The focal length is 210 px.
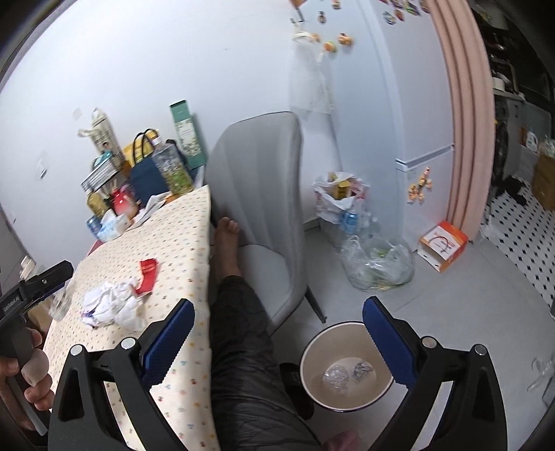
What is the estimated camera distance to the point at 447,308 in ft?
2.439

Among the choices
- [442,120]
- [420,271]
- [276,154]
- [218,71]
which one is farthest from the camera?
[420,271]

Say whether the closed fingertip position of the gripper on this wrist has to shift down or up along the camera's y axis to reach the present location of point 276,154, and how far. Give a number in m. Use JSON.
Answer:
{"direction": "up", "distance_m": 0.245}

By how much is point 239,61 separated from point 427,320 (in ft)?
5.087

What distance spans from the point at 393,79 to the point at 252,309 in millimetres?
870

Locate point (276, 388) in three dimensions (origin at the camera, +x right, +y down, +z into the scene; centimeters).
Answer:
(-0.2, 28.0, 32.6)

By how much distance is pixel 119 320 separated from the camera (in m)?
0.284

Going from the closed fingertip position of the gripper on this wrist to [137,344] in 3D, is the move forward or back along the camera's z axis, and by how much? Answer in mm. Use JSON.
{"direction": "back", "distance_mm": 66}

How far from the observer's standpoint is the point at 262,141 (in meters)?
0.586

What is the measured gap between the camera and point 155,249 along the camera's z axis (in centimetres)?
45.7

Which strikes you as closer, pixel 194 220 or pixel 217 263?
pixel 194 220

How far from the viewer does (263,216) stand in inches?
29.13

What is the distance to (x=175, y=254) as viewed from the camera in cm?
41.0

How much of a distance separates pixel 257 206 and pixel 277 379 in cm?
54.3

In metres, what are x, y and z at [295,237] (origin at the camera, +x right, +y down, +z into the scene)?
(0.045, -0.002, 0.522)

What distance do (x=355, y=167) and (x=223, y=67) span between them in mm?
892

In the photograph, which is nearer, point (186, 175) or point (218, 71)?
point (186, 175)

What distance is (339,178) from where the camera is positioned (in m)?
1.149

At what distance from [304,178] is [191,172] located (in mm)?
652

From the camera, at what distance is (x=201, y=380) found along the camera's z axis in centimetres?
22.2

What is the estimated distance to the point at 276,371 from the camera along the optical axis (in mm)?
383

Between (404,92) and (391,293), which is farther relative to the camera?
(391,293)

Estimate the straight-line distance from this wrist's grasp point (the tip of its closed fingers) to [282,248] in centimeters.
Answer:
56.5

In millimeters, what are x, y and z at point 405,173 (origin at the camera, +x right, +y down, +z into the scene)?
(524, -263, 730)

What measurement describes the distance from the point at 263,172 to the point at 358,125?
0.581m

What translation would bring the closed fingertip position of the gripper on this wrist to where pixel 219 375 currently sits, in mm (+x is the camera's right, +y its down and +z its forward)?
(-107, 214, 189)

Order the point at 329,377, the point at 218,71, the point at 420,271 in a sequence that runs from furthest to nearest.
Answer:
the point at 420,271 → the point at 218,71 → the point at 329,377
